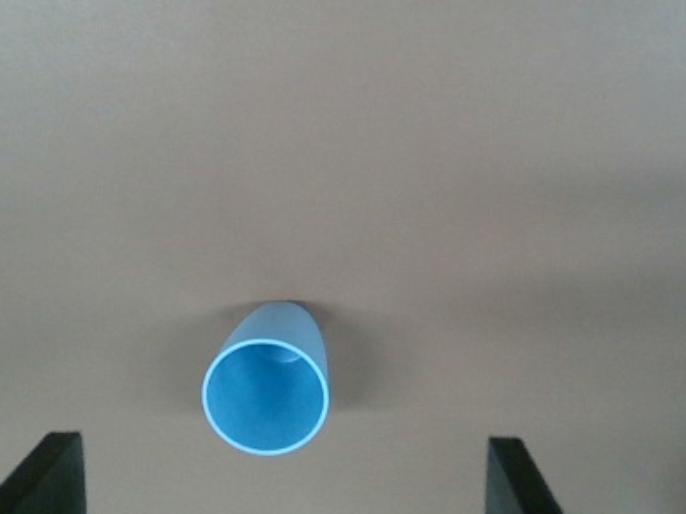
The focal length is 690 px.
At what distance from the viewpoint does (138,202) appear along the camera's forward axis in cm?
50.4

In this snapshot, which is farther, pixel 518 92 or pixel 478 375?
pixel 478 375

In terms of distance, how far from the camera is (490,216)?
503 mm

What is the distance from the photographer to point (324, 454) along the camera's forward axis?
1.843 ft

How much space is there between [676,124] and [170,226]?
37.4 centimetres

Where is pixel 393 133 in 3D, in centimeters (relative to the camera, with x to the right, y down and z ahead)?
(3.6, -8.9, 48.6)

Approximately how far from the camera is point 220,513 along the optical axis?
579mm

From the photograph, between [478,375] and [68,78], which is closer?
[68,78]

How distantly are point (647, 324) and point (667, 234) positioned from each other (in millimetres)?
71

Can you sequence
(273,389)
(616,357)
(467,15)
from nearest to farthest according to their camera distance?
(467,15)
(273,389)
(616,357)

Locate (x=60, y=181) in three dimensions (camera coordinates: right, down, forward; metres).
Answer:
(-0.208, -0.057, 0.500)

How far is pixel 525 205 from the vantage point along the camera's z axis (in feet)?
1.64

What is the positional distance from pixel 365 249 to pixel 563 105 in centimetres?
17.6

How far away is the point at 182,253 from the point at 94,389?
136mm

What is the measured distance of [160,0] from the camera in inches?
18.18

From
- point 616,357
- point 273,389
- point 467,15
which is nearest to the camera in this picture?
point 467,15

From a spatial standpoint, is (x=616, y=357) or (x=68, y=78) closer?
(x=68, y=78)

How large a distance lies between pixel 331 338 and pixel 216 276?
0.327ft

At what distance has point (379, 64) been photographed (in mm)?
472

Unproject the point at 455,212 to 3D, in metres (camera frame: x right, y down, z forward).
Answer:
(0.082, -0.033, 0.503)

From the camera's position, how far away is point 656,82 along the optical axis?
474 mm

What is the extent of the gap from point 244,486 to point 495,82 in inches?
14.76

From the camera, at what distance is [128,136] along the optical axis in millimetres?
490
